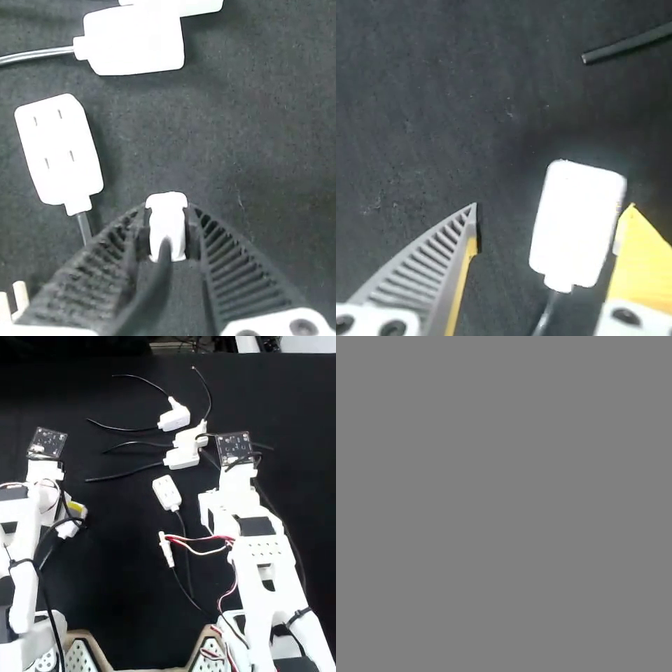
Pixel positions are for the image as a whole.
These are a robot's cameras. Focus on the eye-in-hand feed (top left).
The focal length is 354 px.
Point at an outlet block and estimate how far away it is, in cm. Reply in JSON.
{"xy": [57, 151], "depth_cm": 16.5}
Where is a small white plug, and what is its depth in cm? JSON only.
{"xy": [166, 233], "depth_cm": 12.2}
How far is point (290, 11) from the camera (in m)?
0.197
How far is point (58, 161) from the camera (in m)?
0.165
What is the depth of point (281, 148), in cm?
18.5
